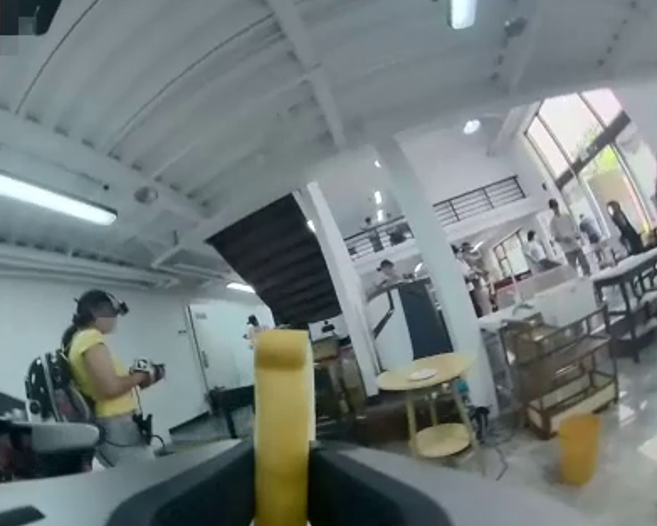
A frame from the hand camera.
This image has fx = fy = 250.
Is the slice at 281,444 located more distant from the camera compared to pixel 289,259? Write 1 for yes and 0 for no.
0
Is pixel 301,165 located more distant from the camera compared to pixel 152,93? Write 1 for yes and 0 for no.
1
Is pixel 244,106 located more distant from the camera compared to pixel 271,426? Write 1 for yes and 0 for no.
1
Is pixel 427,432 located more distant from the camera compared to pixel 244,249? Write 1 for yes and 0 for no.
0
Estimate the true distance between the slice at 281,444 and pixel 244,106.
2.00 m
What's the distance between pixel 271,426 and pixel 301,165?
2.63 m
